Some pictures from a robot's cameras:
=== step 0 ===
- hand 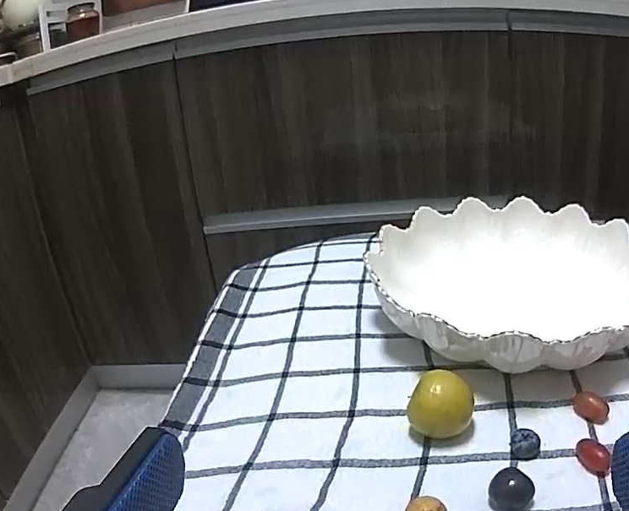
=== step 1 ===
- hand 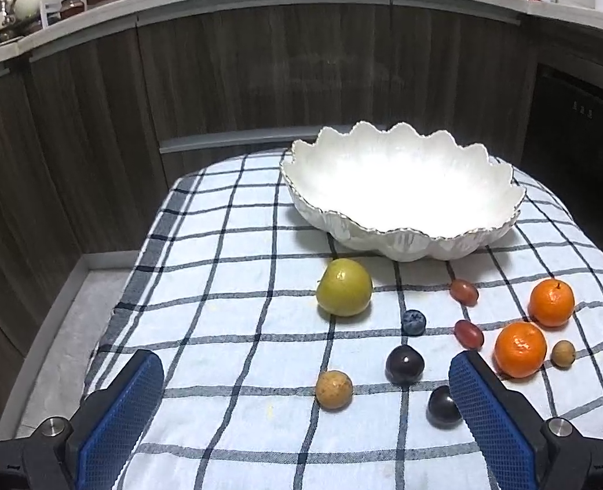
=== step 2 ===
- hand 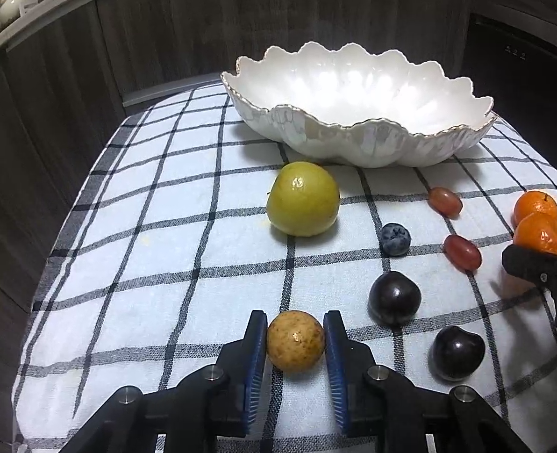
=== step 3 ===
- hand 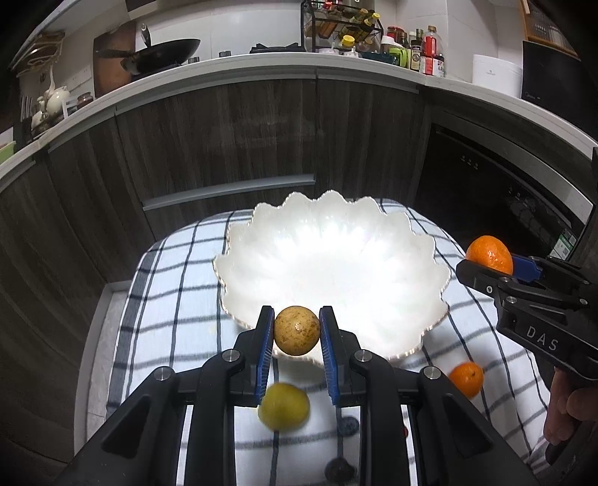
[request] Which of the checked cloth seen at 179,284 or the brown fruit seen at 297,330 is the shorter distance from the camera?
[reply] the brown fruit
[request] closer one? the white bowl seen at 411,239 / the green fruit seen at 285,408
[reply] the green fruit
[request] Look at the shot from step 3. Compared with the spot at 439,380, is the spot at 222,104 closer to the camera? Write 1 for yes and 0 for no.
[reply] 0
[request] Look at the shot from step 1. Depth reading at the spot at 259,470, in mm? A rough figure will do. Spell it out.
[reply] one hundred ninety-three millimetres
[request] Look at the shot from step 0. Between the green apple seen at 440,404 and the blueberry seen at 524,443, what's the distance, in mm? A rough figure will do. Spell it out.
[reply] sixty-four millimetres
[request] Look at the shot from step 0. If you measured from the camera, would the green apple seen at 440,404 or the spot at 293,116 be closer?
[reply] the green apple seen at 440,404
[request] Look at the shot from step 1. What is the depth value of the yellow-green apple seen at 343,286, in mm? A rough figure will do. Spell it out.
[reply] two hundred seventy-nine millimetres
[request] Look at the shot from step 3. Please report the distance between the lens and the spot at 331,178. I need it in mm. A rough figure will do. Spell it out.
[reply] seven hundred twenty-five millimetres
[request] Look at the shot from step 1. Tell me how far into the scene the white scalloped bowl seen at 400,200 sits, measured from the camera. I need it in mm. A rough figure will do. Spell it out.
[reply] four hundred forty-eight millimetres
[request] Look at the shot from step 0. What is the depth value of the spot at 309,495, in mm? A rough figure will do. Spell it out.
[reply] three hundred ten millimetres
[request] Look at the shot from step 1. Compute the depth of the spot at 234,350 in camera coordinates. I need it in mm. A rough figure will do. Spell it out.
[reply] two hundred seventy-five millimetres
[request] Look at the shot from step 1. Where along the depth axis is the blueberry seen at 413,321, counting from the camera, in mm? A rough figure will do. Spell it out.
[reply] two hundred seventy-seven millimetres
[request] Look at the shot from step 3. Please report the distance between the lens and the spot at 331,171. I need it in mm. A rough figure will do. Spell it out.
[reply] seven hundred eight millimetres
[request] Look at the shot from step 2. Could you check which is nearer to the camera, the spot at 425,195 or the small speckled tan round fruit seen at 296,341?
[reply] the small speckled tan round fruit seen at 296,341
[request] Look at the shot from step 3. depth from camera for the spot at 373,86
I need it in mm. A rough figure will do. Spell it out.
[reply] five hundred twenty-four millimetres
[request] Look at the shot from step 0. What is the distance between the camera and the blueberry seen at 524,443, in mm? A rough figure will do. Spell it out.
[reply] three hundred eight millimetres
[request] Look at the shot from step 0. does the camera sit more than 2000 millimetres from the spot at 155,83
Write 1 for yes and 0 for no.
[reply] 0
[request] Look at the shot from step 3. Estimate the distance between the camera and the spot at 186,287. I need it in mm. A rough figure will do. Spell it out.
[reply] three hundred five millimetres
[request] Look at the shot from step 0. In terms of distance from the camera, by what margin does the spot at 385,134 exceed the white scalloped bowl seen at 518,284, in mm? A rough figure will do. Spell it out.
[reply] three hundred seventy-two millimetres
